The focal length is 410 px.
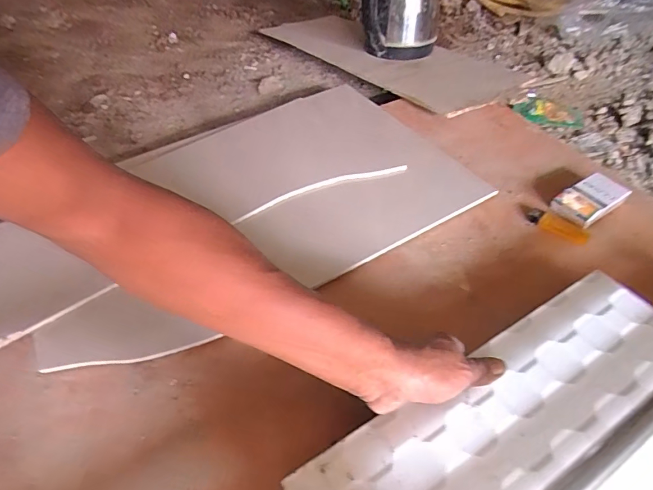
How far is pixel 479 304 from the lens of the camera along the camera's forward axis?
48.4 centimetres

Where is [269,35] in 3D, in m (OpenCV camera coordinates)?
(-0.140, -0.520, 1.023)

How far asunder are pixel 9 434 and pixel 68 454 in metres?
0.07

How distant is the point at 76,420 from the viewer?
1.339 feet

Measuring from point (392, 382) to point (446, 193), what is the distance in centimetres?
33.8

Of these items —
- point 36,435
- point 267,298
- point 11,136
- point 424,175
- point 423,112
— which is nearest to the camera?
point 11,136

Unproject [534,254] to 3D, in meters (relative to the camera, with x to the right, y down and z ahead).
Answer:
(0.258, 0.011, 0.511)

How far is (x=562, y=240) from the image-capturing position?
51.8 centimetres

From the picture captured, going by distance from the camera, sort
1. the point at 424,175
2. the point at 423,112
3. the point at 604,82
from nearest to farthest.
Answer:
1. the point at 424,175
2. the point at 423,112
3. the point at 604,82

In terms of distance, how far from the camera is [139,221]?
0.29 meters

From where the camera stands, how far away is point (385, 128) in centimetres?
68.6

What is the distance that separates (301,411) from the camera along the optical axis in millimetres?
393

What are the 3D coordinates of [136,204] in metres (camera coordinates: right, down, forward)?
(-0.135, -0.029, 0.293)

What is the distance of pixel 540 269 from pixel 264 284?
352mm

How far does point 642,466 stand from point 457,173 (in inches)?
16.02

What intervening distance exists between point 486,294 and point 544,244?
10.9 centimetres

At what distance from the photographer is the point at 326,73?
2.930ft

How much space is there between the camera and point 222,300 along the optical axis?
318 mm

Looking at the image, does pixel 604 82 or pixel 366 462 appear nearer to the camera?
pixel 366 462

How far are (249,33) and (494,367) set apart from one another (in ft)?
3.34

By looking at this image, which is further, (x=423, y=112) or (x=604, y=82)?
(x=604, y=82)

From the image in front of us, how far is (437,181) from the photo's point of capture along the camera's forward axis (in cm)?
60.4

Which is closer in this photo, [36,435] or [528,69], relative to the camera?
[36,435]
